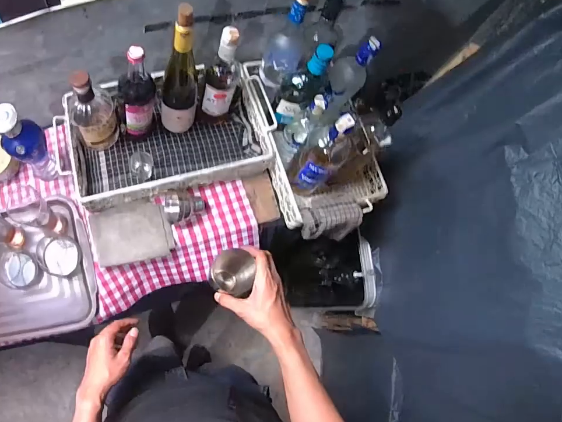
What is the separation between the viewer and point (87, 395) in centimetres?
44.8

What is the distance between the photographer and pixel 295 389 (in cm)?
49.0

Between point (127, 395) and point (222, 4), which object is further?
point (222, 4)

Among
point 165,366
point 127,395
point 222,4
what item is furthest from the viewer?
point 165,366

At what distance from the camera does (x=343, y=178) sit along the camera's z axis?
2.763 feet

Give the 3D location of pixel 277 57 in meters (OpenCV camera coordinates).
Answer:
(0.006, -0.314, 0.698)

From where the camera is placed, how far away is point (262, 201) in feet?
2.620

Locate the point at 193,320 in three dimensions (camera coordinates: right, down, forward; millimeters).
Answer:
(-335, 445, 1370)

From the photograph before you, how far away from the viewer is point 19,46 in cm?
45.3

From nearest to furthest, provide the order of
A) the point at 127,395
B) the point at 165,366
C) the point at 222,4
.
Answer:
1. the point at 127,395
2. the point at 222,4
3. the point at 165,366

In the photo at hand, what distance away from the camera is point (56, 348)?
1.253 meters

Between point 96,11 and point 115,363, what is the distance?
597mm

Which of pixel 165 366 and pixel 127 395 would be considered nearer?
pixel 127 395

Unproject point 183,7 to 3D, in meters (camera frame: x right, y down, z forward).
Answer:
(-0.126, -0.296, 0.449)

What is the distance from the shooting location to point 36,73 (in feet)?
1.780

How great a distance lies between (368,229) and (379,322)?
29.1cm

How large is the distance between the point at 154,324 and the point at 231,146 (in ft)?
2.933

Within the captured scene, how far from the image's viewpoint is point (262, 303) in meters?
0.539

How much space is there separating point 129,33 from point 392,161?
672 millimetres

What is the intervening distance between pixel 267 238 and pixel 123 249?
0.321m

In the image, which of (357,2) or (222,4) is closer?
(222,4)

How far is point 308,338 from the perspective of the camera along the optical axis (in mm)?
1528

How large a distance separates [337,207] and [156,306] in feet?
3.098
